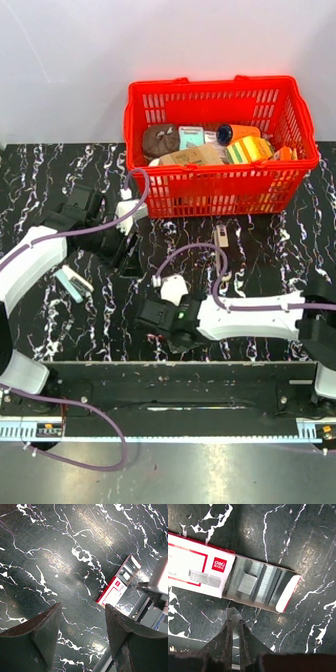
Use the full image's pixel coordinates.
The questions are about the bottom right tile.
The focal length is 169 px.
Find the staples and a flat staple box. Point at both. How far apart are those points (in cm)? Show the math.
Staples: at (204, 578), depth ≈ 13.6 cm
Flat staple box: at (176, 558), depth ≈ 12.8 cm
Difference across the image ≈ 2.4 cm
Depth difference = 13.6 - 12.8 = 0.8 cm
Straight-line distance = sqrt(difference across the image^2 + depth difference^2) = sqrt(2.4^2 + 0.8^2) = 2.5 cm
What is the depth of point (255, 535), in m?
0.136
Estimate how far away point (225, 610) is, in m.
0.164
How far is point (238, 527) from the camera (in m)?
0.132
